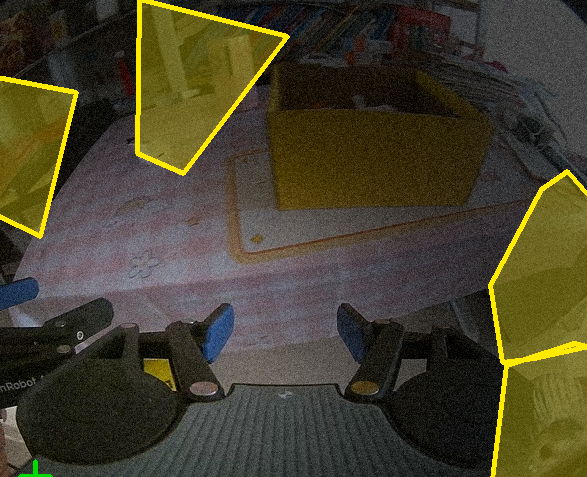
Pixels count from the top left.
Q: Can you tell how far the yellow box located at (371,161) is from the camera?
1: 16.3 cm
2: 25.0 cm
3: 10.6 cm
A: 2
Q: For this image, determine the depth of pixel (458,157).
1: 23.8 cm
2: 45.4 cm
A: 1
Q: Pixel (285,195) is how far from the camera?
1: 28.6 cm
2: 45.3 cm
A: 1
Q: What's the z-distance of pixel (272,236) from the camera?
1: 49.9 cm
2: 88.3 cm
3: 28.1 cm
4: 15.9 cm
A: 3
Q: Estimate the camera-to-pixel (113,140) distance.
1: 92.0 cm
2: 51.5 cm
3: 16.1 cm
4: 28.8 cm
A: 2
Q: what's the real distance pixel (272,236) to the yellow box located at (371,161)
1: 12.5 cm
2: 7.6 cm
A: 1
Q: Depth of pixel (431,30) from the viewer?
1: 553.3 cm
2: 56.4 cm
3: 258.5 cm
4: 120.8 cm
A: 2
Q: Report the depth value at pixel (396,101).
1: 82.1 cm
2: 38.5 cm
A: 2
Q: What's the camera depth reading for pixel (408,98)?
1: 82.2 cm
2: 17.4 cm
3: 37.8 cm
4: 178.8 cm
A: 3
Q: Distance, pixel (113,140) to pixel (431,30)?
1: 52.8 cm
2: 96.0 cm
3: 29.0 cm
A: 2
